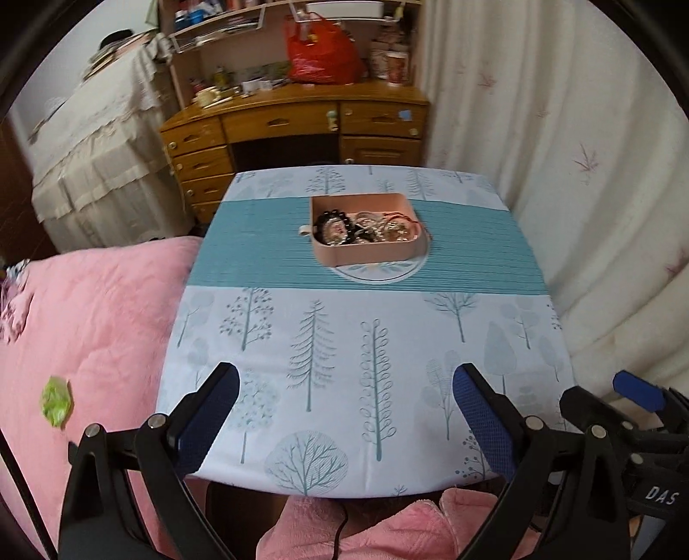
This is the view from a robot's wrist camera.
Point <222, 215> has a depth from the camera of 51.9 cm.
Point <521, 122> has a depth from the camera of 39.3 cm.
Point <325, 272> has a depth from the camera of 42.7 cm.
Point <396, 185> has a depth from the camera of 55.7 cm.
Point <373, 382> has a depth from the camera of 32.9 cm.
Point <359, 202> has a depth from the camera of 47.8 cm.
